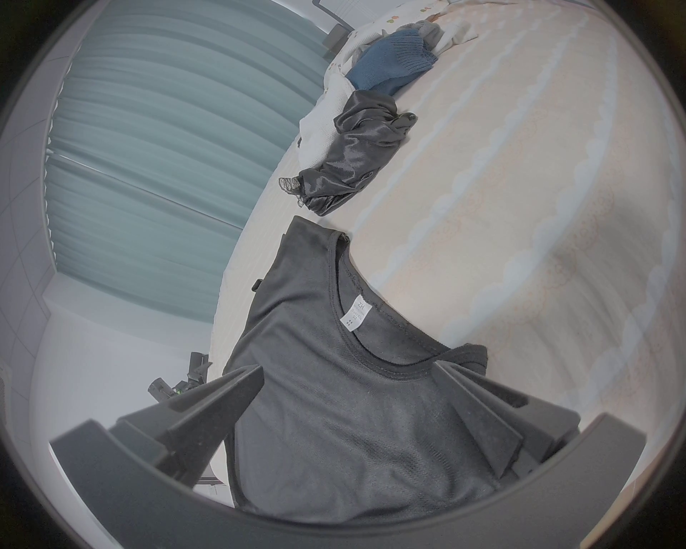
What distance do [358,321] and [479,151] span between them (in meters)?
0.184

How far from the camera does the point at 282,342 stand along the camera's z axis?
0.251 metres

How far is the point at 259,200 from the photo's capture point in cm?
104.1

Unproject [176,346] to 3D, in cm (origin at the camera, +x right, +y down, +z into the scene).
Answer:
(-208.8, 90.7, 175.6)

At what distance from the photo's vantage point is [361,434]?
120 millimetres

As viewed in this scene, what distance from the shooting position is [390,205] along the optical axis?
179 millimetres

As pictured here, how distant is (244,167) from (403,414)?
1.655 m

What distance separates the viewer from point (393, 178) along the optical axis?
0.614ft

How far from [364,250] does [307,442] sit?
21.9 centimetres

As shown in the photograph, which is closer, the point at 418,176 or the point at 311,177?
the point at 418,176

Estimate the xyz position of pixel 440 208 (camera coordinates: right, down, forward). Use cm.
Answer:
(8.0, -5.4, 13.5)

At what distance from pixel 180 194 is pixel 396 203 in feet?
5.865

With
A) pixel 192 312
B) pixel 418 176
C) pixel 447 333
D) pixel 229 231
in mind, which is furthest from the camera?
pixel 192 312

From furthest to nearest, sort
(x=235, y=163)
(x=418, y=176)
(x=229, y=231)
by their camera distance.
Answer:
(x=229, y=231) > (x=235, y=163) > (x=418, y=176)

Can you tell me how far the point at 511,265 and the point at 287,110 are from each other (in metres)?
1.578

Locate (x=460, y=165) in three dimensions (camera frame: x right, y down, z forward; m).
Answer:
(0.101, -0.094, 0.128)

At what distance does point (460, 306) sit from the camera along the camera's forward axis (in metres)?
0.105

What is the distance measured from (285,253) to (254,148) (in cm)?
138.7

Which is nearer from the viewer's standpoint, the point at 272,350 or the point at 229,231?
the point at 272,350

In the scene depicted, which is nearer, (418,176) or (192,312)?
(418,176)

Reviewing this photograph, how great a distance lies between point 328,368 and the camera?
170 millimetres

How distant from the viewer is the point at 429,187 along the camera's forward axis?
0.487ft

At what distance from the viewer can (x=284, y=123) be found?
108.4 centimetres
